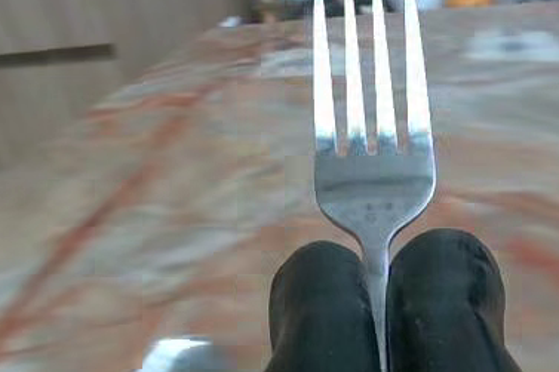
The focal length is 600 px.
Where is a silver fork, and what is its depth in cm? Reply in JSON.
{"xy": [369, 191], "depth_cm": 11.8}
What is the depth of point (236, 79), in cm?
61.1
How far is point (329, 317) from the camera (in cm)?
7.9
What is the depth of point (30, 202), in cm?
39.9
